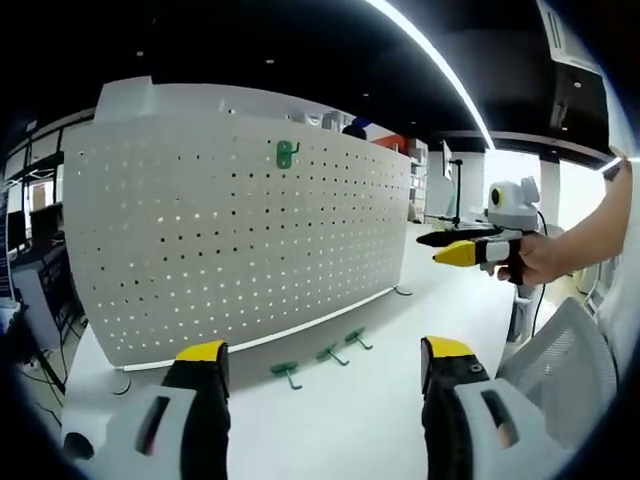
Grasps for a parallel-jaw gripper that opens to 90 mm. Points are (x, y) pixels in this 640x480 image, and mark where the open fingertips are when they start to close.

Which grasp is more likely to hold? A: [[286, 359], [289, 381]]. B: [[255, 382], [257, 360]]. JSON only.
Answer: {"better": "A", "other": "misses"}

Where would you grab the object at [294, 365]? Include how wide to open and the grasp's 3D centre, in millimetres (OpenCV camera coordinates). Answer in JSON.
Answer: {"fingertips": [[264, 361], [306, 376]], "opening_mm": 72, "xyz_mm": [-58, 191, 281]}

